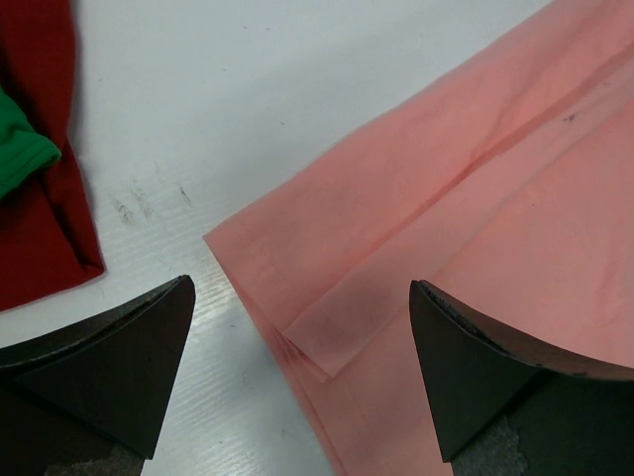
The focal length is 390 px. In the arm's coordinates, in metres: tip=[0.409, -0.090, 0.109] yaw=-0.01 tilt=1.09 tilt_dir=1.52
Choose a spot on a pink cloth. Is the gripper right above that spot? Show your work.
Pink cloth: at (489, 188)
Spot straight below the gripper: (294, 299)
Error right in the image: about 0.129 m
Error up in the image: about 0.075 m
Image right, in the arm's axes = (cos(yaw), sin(yaw)) = (cos(-0.01), sin(-0.01)) = (1.000, -0.010)
Image up, in the arm's axes = (-sin(yaw), cos(yaw)) = (0.010, 1.000)
Move = error right * image right + error up * image up = 0.129 * (1.000, -0.010) + 0.075 * (0.010, 1.000) = (0.130, 0.074) m
Target = tip + move = (0.409, -0.090) + (0.130, 0.074) = (0.539, -0.016) m
Distance to move = sqrt(0.130^2 + 0.074^2) = 0.150 m
Lined up (within 0.02 m)? 0.150 >= 0.02, so no
